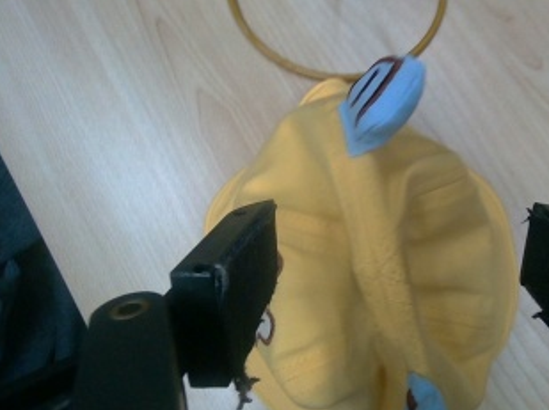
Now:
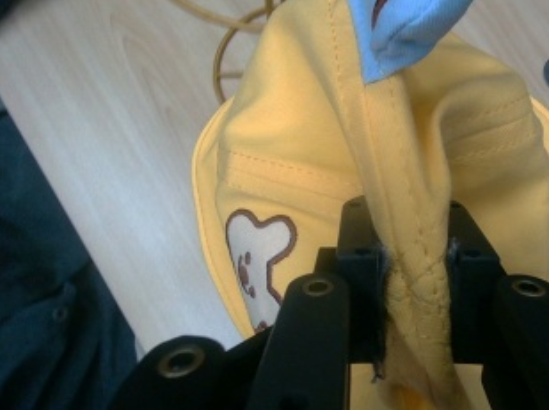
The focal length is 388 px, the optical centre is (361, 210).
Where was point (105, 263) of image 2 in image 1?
[58, 238]
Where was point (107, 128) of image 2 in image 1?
[69, 43]
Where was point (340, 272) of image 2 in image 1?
on the gripper
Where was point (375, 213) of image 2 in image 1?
moved
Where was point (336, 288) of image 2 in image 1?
on the gripper
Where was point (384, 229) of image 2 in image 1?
moved
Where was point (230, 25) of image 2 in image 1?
out of view
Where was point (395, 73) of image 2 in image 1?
moved
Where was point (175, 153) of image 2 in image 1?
[165, 84]
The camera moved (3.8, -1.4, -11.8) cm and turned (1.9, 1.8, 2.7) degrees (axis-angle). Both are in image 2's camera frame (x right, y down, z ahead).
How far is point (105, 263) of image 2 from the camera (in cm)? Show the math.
Match in image 1: (58, 238)
Lens distortion: small
Corrected for the turn = (58, 238) rotated by (-1.9, -1.8, -2.7) degrees = (39, 267)
Disparity in x = 39 - 105 = -66 px
Pixels from centre = 39 - 361 = -322 px
Depth = (focal length * move right - pixels from centre * move ahead) / disparity = (388 * 3.8 - (-322) * (-11.8)) / (-66) = (1474.4 - 3799.6) / (-66) = -2325.2 / (-66) = 35.2 cm
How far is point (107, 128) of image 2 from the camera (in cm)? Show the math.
Match in image 1: (69, 43)
Lens distortion: small
Corrected for the turn = (69, 43) rotated by (-1.9, -1.8, -2.7) degrees = (46, 68)
Disparity in x = 46 - 107 = -61 px
Pixels from centre = 46 - 361 = -315 px
Depth = (focal length * move right - pixels from centre * move ahead) / disparity = (388 * 3.8 - (-315) * (-11.8)) / (-61) = (1474.4 - 3717) / (-61) = -2242.6 / (-61) = 36.8 cm
